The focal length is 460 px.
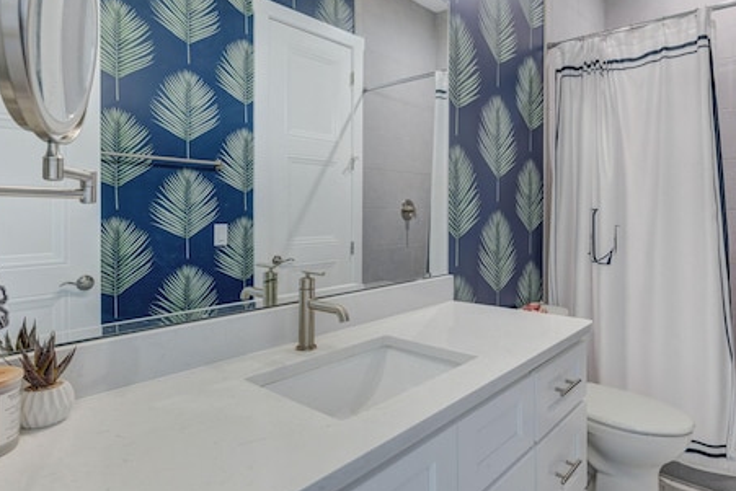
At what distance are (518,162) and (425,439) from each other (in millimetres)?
1564

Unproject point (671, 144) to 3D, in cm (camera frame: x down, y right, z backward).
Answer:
(-41, 125, -175)

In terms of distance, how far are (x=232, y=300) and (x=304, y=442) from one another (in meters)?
0.51

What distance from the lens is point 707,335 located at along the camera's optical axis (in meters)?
1.69

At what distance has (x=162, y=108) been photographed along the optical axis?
0.97 meters

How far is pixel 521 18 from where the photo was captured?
6.51 ft

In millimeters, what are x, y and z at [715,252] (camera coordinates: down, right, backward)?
(27, 1350, -1657)

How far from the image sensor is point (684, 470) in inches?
71.7

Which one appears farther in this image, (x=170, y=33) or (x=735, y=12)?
(x=735, y=12)

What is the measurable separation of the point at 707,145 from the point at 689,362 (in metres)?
0.87

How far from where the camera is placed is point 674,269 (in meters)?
1.77

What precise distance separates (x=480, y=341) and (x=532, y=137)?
1339 millimetres

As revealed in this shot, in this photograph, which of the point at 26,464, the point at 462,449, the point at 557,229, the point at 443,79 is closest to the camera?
the point at 26,464

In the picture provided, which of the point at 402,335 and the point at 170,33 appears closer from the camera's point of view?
the point at 170,33

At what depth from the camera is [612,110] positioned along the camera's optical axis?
6.32ft

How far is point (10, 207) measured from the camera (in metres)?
0.84

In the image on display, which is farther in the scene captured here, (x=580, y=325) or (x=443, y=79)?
(x=443, y=79)

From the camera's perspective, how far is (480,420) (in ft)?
2.83

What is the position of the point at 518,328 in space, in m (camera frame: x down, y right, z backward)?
(0.22, 0.41, -1.22)

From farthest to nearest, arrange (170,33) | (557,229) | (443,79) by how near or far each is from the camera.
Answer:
(557,229) > (443,79) > (170,33)

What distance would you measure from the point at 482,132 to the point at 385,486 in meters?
1.45

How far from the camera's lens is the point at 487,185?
1850 mm

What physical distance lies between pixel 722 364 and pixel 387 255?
4.56 ft
